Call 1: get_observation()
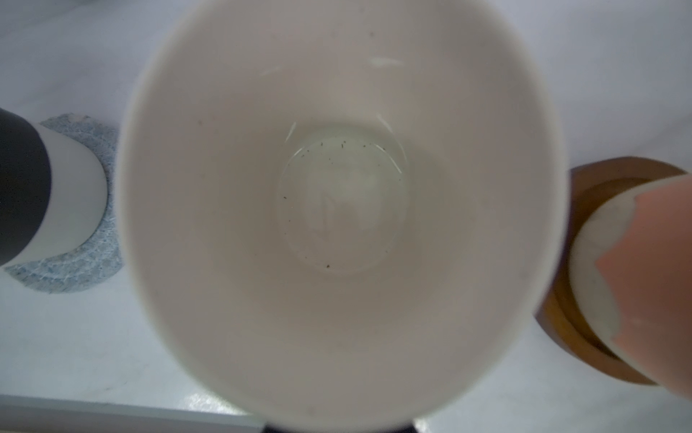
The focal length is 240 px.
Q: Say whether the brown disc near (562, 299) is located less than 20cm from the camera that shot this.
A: yes
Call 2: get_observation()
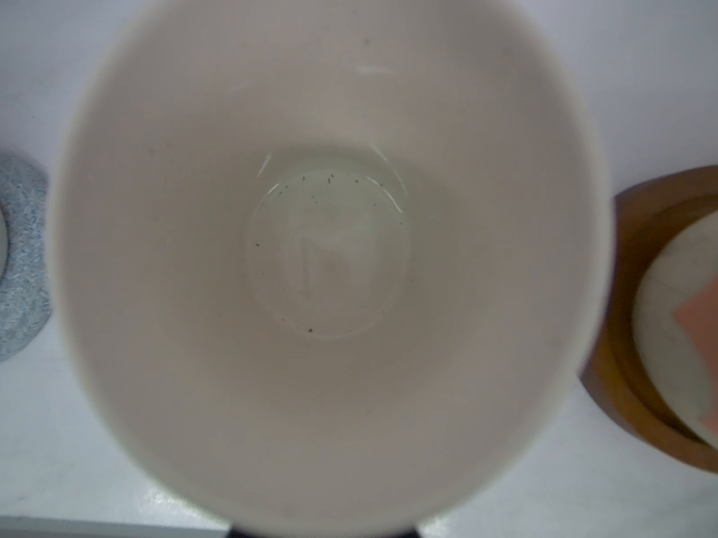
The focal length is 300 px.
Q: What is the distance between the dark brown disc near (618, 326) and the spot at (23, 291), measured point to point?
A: approximately 25cm
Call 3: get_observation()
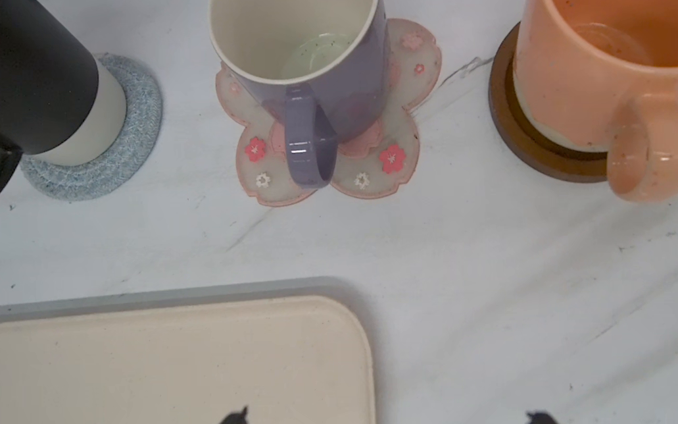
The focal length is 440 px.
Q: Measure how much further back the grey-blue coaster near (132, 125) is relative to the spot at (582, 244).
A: approximately 8cm
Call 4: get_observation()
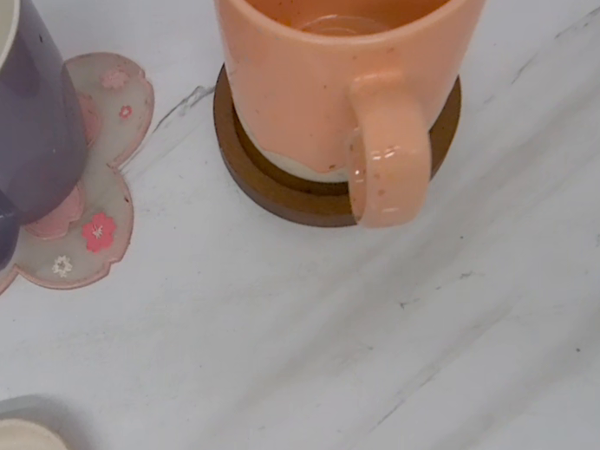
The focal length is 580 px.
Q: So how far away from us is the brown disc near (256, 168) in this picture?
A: approximately 27cm
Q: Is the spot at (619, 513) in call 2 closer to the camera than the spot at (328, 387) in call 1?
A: no
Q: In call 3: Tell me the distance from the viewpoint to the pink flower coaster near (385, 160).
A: approximately 27cm
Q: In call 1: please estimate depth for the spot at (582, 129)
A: approximately 14cm
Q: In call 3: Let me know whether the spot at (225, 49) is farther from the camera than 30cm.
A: no
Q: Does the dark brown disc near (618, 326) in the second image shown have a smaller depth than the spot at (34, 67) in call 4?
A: yes
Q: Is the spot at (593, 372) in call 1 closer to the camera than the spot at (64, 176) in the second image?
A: no
